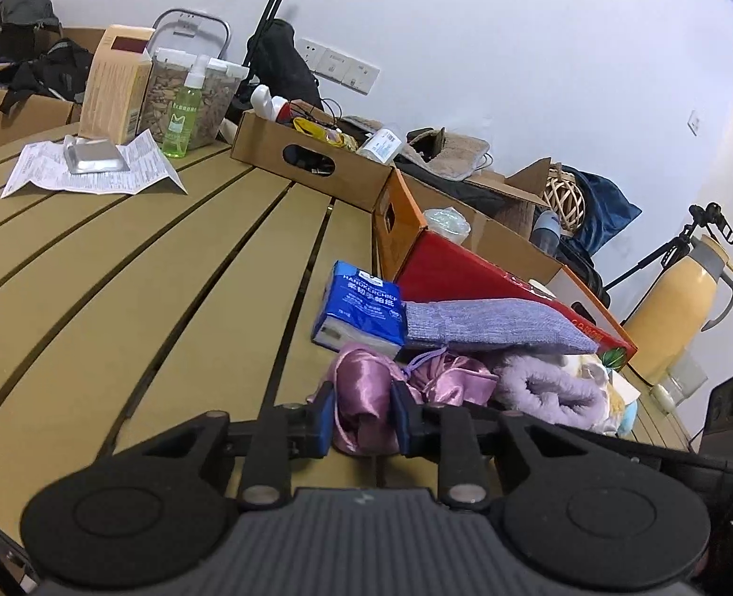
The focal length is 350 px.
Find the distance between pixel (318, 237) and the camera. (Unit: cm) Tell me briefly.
Somewhere near 34.5 cm.
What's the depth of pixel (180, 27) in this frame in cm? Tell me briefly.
72.7 cm, roughly.
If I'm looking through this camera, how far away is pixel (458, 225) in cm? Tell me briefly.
41.2 cm from the camera.
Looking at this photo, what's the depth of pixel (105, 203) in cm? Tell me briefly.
It's roughly 22.1 cm from the lens.
